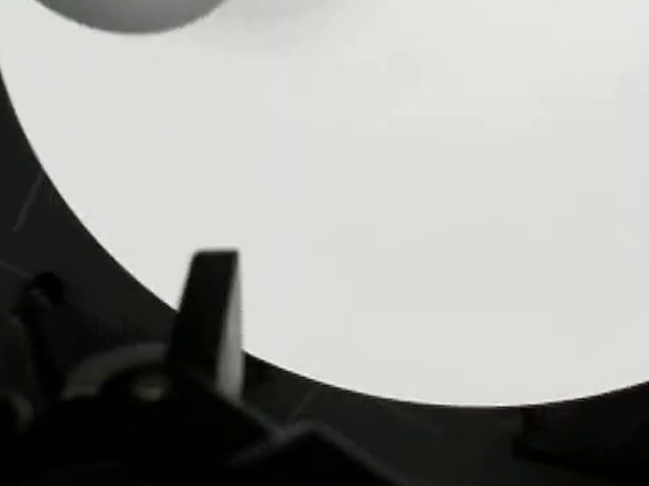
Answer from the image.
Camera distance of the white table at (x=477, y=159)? around 66.4 centimeters
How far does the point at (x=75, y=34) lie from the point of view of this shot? around 65.0 centimeters
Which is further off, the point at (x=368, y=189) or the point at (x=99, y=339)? the point at (x=99, y=339)
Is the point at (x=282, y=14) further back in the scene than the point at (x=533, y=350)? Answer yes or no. no
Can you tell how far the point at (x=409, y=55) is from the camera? around 62.8 centimeters
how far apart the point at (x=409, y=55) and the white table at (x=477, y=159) around 8.7 centimeters
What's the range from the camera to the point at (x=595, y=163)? around 65.1 centimeters
